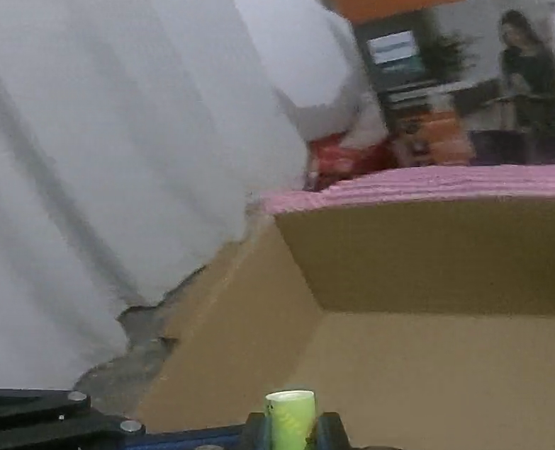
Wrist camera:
The open brown cardboard box at (474,270) is how far from the camera (cm)? Number only.
Answer:
36.4
Along the viewing direction, how far away is the green tube (cm)? Number only.
Answer:
13.0
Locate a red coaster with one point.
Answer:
not in this picture
